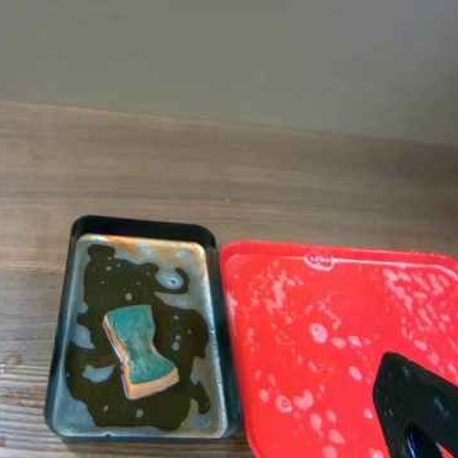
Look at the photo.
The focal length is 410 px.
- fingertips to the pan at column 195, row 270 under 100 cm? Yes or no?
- yes
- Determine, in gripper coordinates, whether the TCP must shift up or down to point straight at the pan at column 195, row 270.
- down
